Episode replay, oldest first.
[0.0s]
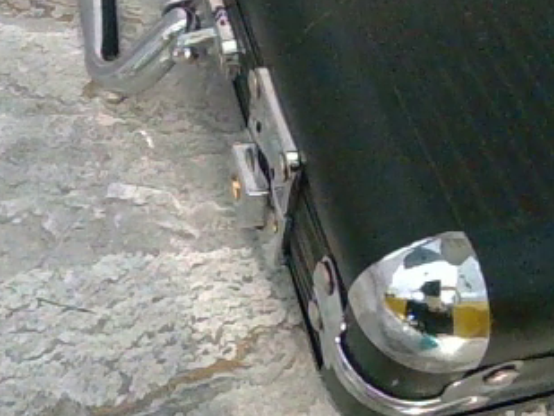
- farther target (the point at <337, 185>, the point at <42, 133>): the point at <42, 133>
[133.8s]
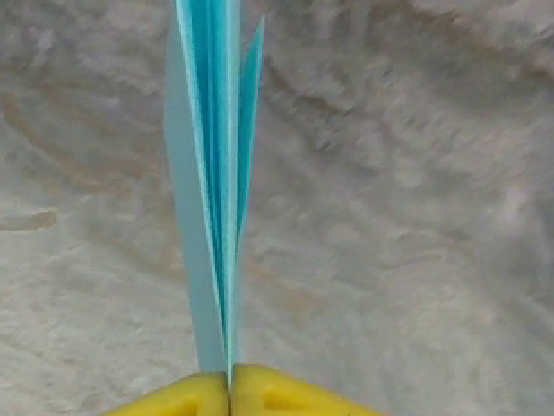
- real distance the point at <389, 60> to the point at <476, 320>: 11 centimeters
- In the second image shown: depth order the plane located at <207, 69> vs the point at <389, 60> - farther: the point at <389, 60>
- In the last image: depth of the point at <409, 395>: 27 centimeters
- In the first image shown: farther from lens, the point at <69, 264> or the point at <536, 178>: the point at <69, 264>
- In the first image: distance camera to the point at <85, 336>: 16 centimeters
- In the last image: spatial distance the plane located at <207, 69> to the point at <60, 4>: 20 centimeters
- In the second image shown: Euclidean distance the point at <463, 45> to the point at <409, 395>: 15 centimeters
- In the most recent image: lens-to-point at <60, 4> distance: 27 centimeters
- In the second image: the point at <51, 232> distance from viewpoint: 25 centimeters
